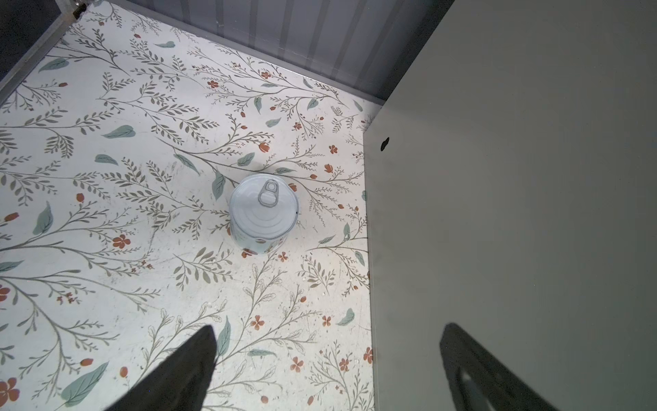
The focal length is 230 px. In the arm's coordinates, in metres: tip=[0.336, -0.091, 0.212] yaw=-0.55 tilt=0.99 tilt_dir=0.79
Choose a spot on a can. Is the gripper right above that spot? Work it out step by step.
Can: at (263, 207)
Spot straight below the gripper: (267, 337)
Offset right in the picture ≈ -0.025 m
Offset up in the picture ≈ 0.118 m
Picture right, in the arm's axes = (cos(yaw), sin(yaw)) = (cos(-0.55), sin(-0.55)) = (0.853, -0.523)
Picture up, in the arm's axes = (-sin(yaw), cos(yaw)) = (0.523, 0.853)
Move = offset right × picture right + offset up × picture up = -0.025 × (0.853, -0.523) + 0.118 × (0.523, 0.853) = (0.040, 0.114) m
New position = tip + move = (0.336, -0.091) + (0.040, 0.114) = (0.376, 0.023) m
Length of the move = √(0.040² + 0.114²) = 0.121 m
Lined up (within 0.02 m)? 0.121 ≥ 0.02, so no
